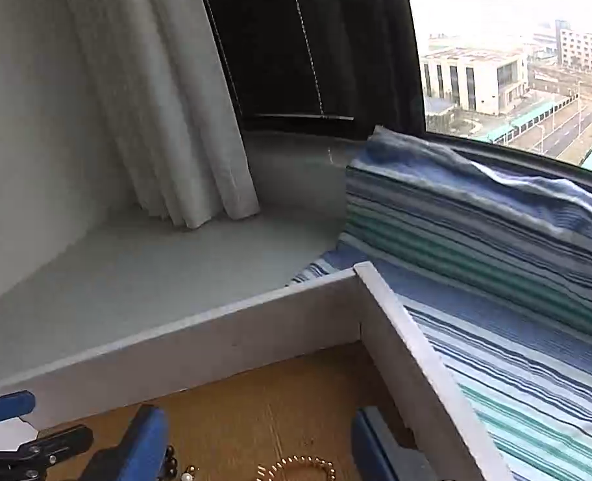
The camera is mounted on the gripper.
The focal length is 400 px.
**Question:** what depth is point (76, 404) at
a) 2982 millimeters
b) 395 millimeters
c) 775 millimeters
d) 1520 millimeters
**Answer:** b)

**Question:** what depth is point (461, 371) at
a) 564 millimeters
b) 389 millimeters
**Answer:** b)

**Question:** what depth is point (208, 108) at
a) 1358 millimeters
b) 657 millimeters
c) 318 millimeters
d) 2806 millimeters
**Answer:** b)

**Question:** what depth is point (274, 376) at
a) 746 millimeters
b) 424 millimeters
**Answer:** b)

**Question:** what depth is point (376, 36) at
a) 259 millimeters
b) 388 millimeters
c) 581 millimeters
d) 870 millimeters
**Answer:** c)

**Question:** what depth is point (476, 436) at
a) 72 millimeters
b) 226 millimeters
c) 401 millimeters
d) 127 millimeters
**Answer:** b)

